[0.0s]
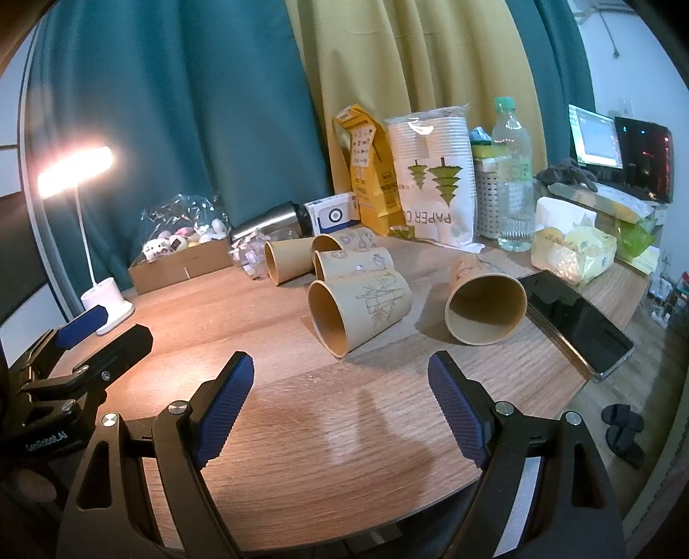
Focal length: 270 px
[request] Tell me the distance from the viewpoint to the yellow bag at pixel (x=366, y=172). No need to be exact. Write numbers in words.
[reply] four hundred seventy-seven millimetres
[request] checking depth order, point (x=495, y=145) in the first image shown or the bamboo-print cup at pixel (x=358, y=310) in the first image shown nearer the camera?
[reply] the bamboo-print cup at pixel (x=358, y=310) in the first image shown
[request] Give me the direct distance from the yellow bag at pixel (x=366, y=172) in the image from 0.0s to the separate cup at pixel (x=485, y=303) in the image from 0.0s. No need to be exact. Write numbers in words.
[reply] three hundred forty millimetres
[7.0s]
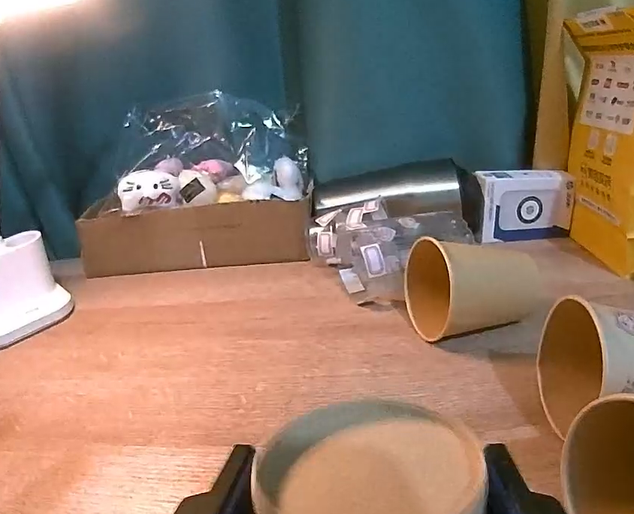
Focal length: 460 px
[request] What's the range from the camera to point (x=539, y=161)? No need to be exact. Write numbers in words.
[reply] four hundred ninety-three millimetres
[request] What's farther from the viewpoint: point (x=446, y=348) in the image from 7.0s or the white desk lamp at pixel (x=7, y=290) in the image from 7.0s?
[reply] the white desk lamp at pixel (x=7, y=290) in the image from 7.0s
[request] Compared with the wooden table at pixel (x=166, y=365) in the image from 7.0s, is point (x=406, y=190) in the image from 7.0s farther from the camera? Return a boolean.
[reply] true
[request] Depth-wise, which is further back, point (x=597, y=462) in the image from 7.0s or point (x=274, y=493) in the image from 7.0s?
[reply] point (x=597, y=462) in the image from 7.0s
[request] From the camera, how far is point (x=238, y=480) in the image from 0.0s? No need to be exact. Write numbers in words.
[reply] one hundred thirty-nine millimetres
